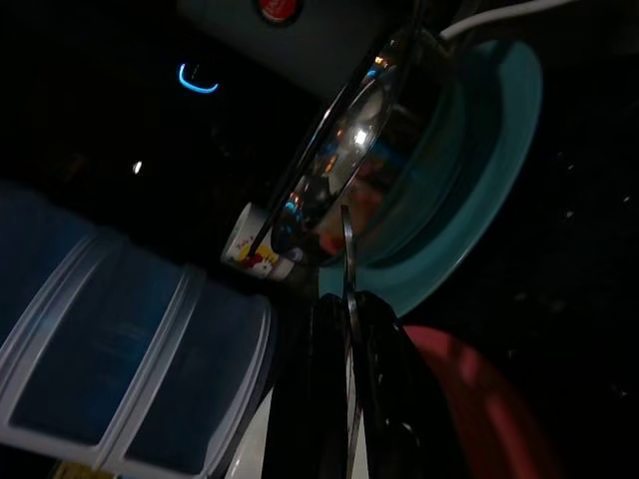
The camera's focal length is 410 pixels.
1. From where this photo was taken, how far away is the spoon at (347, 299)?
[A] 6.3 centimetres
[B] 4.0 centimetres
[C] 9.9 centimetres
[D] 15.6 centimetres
C
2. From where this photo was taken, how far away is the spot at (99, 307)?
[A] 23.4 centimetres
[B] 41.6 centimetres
B
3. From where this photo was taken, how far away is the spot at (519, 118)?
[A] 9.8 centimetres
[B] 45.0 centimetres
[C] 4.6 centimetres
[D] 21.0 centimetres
D
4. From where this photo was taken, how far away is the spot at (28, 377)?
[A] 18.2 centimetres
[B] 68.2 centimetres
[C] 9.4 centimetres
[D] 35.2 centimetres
D
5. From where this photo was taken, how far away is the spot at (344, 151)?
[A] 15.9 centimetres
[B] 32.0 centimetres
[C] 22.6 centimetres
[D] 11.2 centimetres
B
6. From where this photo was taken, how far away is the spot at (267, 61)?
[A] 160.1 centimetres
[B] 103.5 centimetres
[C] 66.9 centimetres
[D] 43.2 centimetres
D
